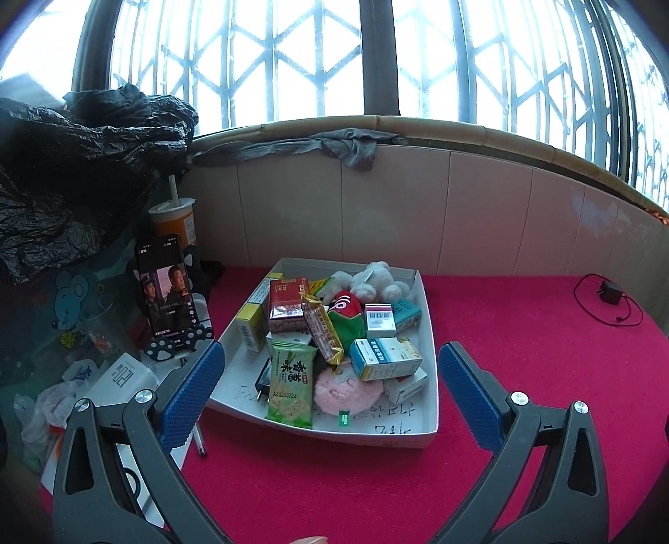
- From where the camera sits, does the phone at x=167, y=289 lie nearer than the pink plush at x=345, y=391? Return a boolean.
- false
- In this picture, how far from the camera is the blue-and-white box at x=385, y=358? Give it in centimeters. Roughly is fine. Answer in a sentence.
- The blue-and-white box at x=385, y=358 is at a depth of 23 cm.
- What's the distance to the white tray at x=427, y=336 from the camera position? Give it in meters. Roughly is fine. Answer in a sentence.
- The estimated depth of the white tray at x=427, y=336 from the camera is 0.31 m.
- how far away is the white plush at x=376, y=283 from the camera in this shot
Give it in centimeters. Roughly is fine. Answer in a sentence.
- The depth of the white plush at x=376, y=283 is 34 cm.
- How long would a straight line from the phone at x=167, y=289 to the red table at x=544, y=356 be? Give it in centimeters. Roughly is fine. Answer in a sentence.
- The phone at x=167, y=289 and the red table at x=544, y=356 are 56 cm apart.
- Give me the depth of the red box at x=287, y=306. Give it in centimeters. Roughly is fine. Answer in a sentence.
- The red box at x=287, y=306 lies at roughly 29 cm from the camera.
